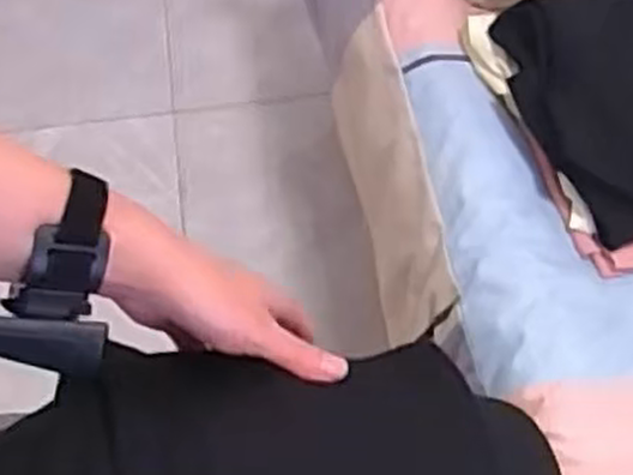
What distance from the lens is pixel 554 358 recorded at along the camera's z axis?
2.015 feet

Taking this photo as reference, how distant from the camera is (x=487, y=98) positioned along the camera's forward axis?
0.730 m

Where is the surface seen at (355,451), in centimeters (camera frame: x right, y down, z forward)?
(2.3, 11.5, 49.8)

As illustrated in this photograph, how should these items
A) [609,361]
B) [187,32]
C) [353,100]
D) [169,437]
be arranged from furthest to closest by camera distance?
[187,32] > [353,100] > [609,361] > [169,437]

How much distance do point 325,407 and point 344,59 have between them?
0.403m

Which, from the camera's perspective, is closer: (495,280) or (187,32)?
(495,280)

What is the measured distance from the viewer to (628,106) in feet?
2.278

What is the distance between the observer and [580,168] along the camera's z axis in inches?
26.43

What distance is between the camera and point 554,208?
692mm

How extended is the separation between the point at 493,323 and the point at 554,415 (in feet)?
0.256

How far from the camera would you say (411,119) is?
72.8 cm

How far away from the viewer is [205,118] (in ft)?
3.947

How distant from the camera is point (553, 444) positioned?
23.06 inches

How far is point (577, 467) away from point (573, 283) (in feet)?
0.446

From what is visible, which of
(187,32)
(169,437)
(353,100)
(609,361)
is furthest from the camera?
(187,32)

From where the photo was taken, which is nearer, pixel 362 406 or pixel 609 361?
pixel 362 406

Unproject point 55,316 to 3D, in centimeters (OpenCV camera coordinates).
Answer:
(-13.0, 3.8, 47.3)

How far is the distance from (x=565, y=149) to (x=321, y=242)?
1.736ft

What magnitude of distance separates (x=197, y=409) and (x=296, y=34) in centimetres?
84.2

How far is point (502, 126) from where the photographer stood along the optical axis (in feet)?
2.375

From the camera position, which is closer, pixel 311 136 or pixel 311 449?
pixel 311 449

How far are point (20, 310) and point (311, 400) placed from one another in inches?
6.28

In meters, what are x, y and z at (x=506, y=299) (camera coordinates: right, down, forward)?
(0.137, 0.044, 0.637)
